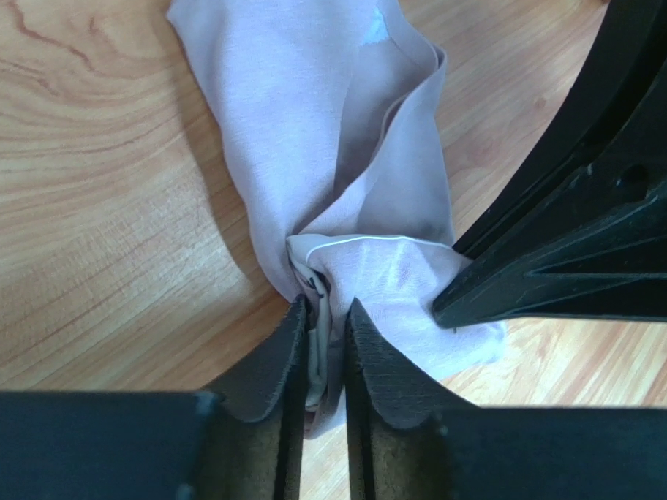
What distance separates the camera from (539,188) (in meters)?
0.137

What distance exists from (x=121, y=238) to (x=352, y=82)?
0.301 feet

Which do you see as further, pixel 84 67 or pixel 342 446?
pixel 342 446

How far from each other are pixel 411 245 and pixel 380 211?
0.020 meters

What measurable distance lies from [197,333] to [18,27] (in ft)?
0.302

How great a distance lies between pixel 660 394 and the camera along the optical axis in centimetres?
29.7

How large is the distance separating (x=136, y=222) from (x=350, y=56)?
83 millimetres

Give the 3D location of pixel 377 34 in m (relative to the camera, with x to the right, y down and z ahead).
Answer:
(0.015, -0.077, 0.169)

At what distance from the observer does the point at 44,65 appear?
0.119 meters

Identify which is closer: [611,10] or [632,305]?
[611,10]

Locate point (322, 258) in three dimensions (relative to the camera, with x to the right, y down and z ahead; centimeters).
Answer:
(-0.3, 0.2, 13.7)

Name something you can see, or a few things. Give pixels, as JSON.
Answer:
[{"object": "cream edge band", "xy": [304, 245]}]

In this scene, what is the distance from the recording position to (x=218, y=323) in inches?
5.69

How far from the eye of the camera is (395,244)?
0.480 ft

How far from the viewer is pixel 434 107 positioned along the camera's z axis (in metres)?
0.175

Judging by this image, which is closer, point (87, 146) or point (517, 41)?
point (87, 146)

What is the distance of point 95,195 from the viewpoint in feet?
0.414

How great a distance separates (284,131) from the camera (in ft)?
0.460
